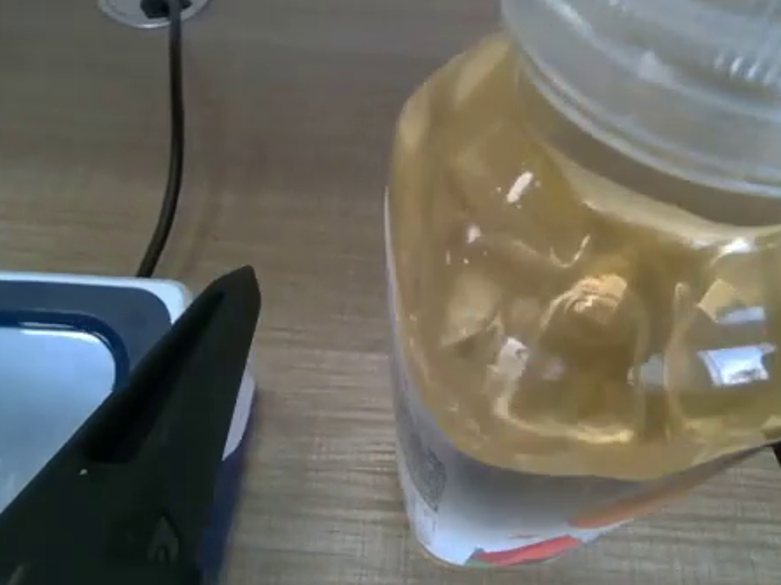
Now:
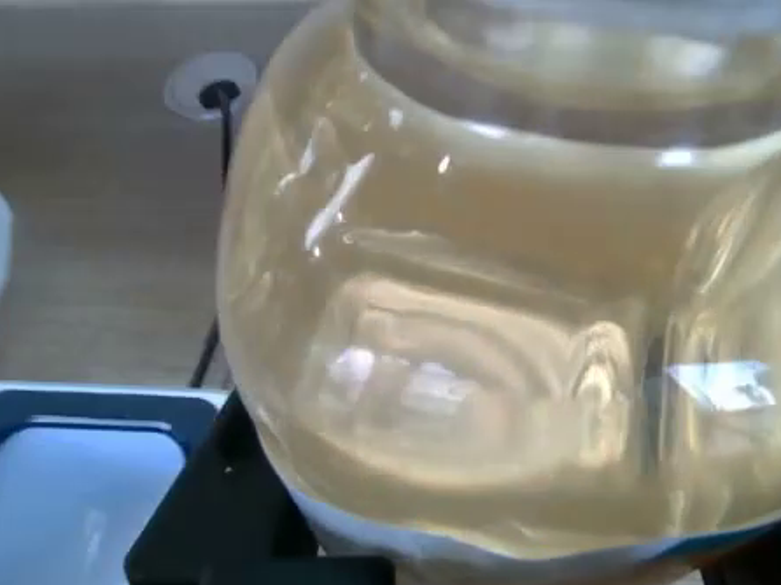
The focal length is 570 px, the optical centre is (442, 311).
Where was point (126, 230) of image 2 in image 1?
[50, 140]
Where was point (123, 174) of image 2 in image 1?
[47, 79]
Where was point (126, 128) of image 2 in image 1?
[53, 32]
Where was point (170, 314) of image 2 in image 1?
[102, 233]
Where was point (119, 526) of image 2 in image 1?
[28, 448]
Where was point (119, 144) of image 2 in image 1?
[44, 47]
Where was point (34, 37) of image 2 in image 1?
out of view
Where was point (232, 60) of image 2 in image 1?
out of view
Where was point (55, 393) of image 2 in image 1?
out of view
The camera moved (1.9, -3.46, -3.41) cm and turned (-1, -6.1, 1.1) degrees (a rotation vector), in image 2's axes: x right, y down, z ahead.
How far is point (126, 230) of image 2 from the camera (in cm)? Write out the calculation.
Match in image 1: (50, 140)
Lens distortion: too large to triangulate
Depth ~ 30.0 cm
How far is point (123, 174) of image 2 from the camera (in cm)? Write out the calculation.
Match in image 1: (47, 79)
Lens distortion: too large to triangulate
Depth ~ 31.9 cm
